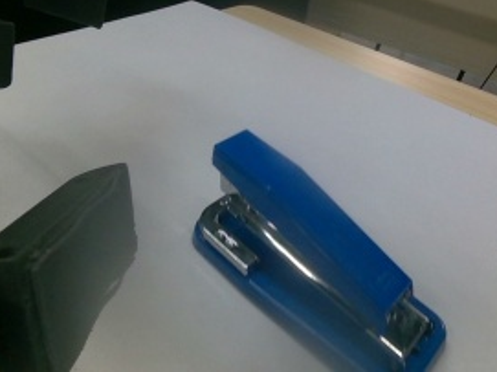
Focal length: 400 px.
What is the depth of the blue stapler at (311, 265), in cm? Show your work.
Actual size: about 6.0 cm
Edge pixels: (267, 313), (353, 223)
Size in pixels = sqrt((353 - 267)^2 + (313 - 223)^2) = 124 px
Depth = focal length * actual size / size in pixels = 400 * 6.0 / 124 = 19.4 cm
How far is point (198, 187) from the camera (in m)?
0.258
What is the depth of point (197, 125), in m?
0.315
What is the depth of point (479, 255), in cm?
22.5
